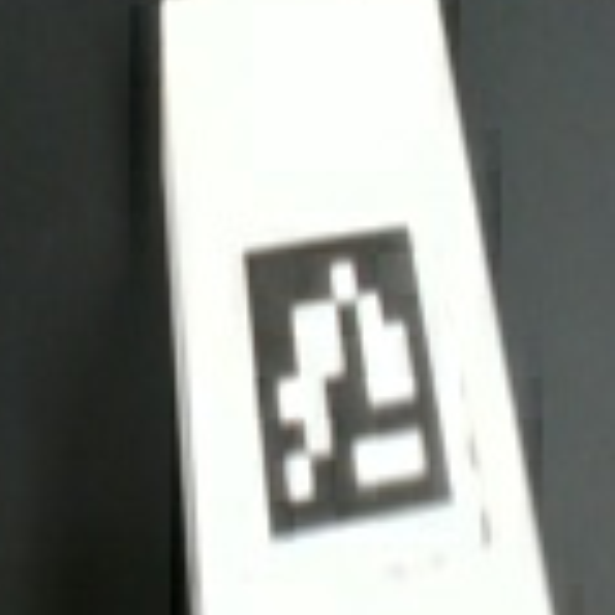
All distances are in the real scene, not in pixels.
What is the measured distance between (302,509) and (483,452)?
20 millimetres

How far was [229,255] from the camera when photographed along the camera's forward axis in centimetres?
9.2

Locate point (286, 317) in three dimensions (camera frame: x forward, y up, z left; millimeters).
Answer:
(90, -1, 2)

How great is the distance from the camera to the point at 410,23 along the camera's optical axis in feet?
0.347

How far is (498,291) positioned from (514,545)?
0.052 meters

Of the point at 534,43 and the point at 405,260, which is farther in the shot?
the point at 534,43

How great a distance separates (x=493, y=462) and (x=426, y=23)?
3.5 centimetres

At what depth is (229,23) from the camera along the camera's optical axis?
103mm

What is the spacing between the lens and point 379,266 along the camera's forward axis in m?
0.094

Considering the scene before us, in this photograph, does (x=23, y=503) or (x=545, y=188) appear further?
(x=545, y=188)

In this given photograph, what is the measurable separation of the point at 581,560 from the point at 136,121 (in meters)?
0.080

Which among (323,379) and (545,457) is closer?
(323,379)

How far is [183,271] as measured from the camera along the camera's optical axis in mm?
91

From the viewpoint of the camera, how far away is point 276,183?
0.096 meters

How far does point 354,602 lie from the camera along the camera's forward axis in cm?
8.2

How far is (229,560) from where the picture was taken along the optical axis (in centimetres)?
8.1

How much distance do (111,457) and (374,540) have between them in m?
0.049

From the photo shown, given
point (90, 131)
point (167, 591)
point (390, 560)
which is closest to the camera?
point (390, 560)

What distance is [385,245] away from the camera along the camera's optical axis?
95 millimetres

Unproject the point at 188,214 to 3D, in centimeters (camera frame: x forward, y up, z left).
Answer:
(9.3, 0.6, 1.4)

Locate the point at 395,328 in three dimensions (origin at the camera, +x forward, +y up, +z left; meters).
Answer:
(0.092, -0.001, -0.010)

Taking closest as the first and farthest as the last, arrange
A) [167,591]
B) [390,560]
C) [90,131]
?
[390,560] → [167,591] → [90,131]

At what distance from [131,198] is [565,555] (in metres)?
0.073
